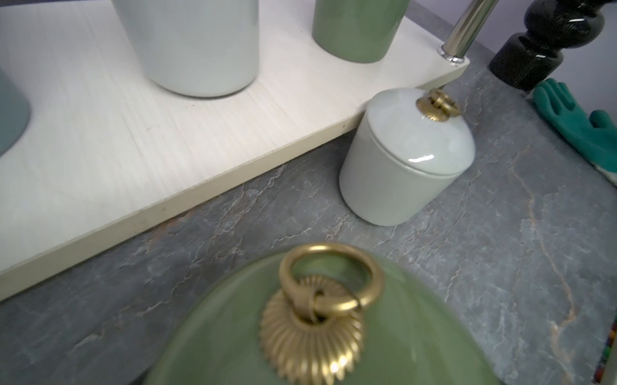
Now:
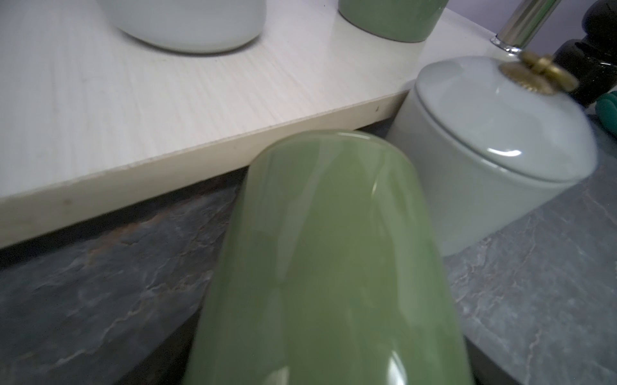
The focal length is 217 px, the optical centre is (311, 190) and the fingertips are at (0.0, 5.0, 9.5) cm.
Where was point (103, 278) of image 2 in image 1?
[162, 258]
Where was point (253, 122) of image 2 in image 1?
[261, 149]
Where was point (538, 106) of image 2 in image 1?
[437, 129]
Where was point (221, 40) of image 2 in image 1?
[230, 87]
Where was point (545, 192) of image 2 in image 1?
[444, 181]
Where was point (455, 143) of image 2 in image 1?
[388, 155]
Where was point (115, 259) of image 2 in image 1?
[166, 244]
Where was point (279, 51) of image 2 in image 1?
[270, 85]
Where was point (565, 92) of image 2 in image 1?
[460, 115]
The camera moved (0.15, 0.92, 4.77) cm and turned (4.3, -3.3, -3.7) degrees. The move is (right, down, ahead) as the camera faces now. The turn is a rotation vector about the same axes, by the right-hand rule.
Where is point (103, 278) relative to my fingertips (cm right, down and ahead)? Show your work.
Match in image 1: (162, 258)
Lens distortion: small
With the camera's turn undone = (162, 258) rotated by (-4.3, 3.3, 3.7) degrees = (172, 264)
Parallax in x = 172 - 103 = 69 px
Pixels from centre = 172 - 311 = -139 px
Depth = (focal length * move right - pixels from centre * move ahead) / parallax = (217 * 0.15 - (-139) * 4.77) / 69 = (32.55 - (-663.03)) / 69 = 695.58 / 69 = 10.1 cm
Right of the camera: about -9.7 cm
Down from the camera: about 3.9 cm
From the fingertips = (right, down, depth) - fingertips = (-9.7, 3.9, 10.1) - (0.0, 5.0, 9.5) = (-9.7, -1.1, 0.6) cm
Is that point where the fingertips would close? no
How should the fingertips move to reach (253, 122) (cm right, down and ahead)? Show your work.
Match in image 1: (261, 149)
Lens distortion: small
With the camera's turn undone = (261, 149) rotated by (-4.3, 3.3, 3.7) degrees = (277, 163)
Parallax in y = 163 - 122 = 41 px
Pixels from centre = 163 - 190 = -27 px
Depth = (focal length * move down - pixels from centre * move ahead) / parallax = (217 * 0.92 - (-27) * 4.77) / 41 = (199.64 - (-128.79)) / 41 = 328.43 / 41 = 8.0 cm
Right of the camera: about -2.1 cm
Down from the camera: about -2.3 cm
From the fingertips = (right, down, depth) - fingertips = (-2.1, -2.3, 8.0) - (0.0, 5.0, 9.5) = (-2.1, -7.3, -1.5) cm
Is that point where the fingertips would close? no
